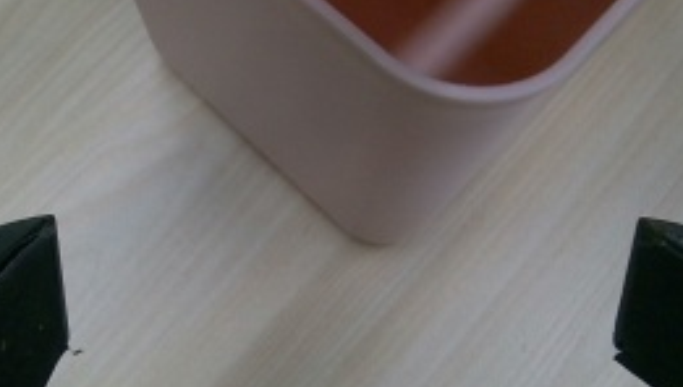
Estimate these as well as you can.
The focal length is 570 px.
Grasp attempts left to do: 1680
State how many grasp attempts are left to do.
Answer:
1680 grasp attempts
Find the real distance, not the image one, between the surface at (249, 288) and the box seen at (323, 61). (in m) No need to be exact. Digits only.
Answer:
0.12
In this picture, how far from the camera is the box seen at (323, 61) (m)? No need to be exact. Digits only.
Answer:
0.13
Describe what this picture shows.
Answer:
An open, pale pinkish container with a reddish-brown inside stands on a light wood-grain surface, with two dark gripper fingers at the lower edges.
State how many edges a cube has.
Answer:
A cube has 12 edges.
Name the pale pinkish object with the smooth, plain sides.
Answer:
An open container
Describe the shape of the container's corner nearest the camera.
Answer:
The corner is smoothly rounded.
